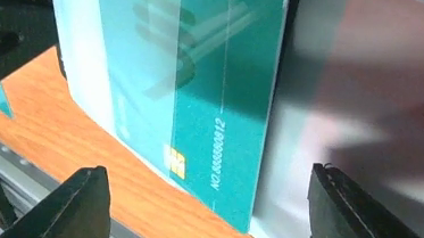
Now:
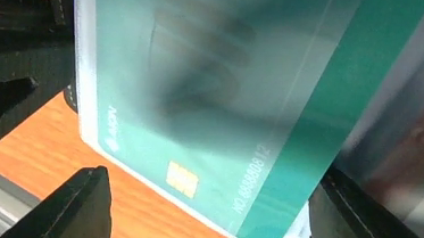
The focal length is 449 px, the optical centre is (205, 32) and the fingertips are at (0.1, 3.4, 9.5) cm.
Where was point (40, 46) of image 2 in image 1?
[20, 6]
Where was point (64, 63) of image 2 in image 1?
[43, 23]
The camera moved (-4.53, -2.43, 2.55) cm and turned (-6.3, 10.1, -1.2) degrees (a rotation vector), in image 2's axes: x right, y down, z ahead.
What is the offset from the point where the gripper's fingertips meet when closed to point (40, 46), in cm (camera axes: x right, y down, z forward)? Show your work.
Match in image 1: (20, 6)
Lens distortion: small
With the camera's turn undone = (20, 6) rotated by (6.3, -10.1, 1.2) degrees = (-83, -54)
Parallax in x = -83 - 40 = -123 px
Pixels from centre = -83 - 205 = -288 px
Depth = (focal length * move right - pixels from centre * move ahead) / parallax = (449 * (-4.53) - (-288) * 2.55) / (-123) = (-2033.97 - (-734.4)) / (-123) = -1299.57 / (-123) = 10.6 cm
Right of the camera = (x - centre x) * depth / focal length = (40 - 205) * 10.6 / 449 = -3.9 cm
Down from the camera = (y - centre y) * depth / focal length = (46 - 32) * 10.6 / 449 = 0.3 cm
Offset = (right, down, depth) - fingertips = (-3.9, 0.3, 10.6) - (0.1, 3.4, 9.5) = (-4.0, -3.1, 1.1) cm
If I closed now, would that point be between the fingertips? no
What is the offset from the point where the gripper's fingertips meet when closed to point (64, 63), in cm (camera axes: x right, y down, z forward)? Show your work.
Match in image 1: (43, 23)
Lens distortion: small
With the camera's turn undone = (43, 23) rotated by (6.3, -10.1, 1.2) degrees = (-55, -34)
Parallax in x = -55 - 64 = -119 px
Pixels from centre = -55 - 205 = -260 px
Depth = (focal length * move right - pixels from centre * move ahead) / parallax = (449 * (-4.53) - (-260) * 2.55) / (-119) = (-2033.97 - (-663)) / (-119) = -1370.97 / (-119) = 11.5 cm
Right of the camera = (x - centre x) * depth / focal length = (64 - 205) * 11.5 / 449 = -3.6 cm
Down from the camera = (y - centre y) * depth / focal length = (63 - 32) * 11.5 / 449 = 0.8 cm
Offset = (right, down, depth) - fingertips = (-3.6, 0.8, 11.5) - (0.1, 3.4, 9.5) = (-3.7, -2.6, 2.0) cm
If I closed now, would that point be between the fingertips? no
